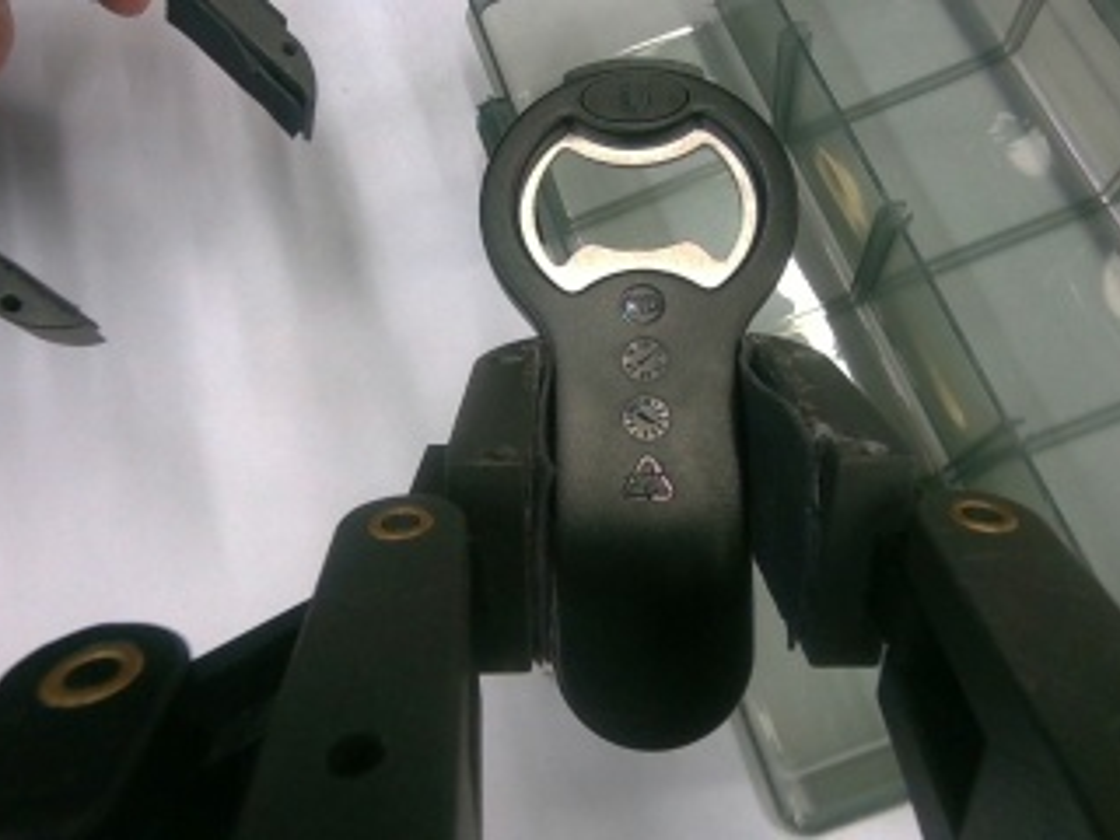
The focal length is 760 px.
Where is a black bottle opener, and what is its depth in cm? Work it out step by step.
Pixel: (638, 313)
Edges: (620, 66), (704, 732)
Size in the image = √((704 - 620)² + (732 - 66)²) = 671 px
Actual size ≈ 8.5 cm
Depth = focal length · actual size / size in the image = 760 · 8.5 / 671 = 9.6 cm
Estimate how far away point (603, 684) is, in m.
0.087
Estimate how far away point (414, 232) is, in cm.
21.6
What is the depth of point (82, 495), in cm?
21.3
